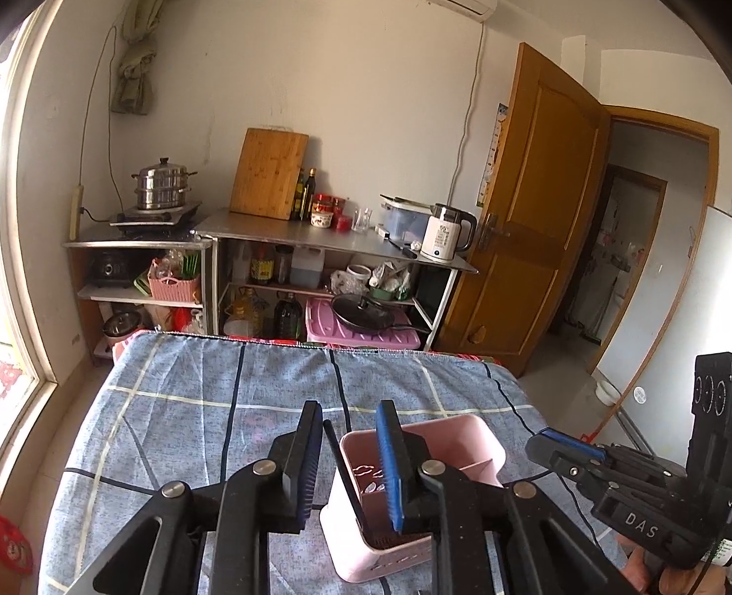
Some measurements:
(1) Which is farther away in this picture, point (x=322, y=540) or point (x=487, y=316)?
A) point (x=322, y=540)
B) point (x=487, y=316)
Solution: B)
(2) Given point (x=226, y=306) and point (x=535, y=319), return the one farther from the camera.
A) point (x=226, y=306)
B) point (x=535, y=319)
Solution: B)
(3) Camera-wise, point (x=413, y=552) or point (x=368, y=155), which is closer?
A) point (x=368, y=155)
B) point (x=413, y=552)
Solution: B)
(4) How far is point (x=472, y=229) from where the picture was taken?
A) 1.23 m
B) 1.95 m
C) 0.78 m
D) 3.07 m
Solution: A)
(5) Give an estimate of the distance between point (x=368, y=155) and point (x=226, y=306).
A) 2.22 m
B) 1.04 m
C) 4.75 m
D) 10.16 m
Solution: B)
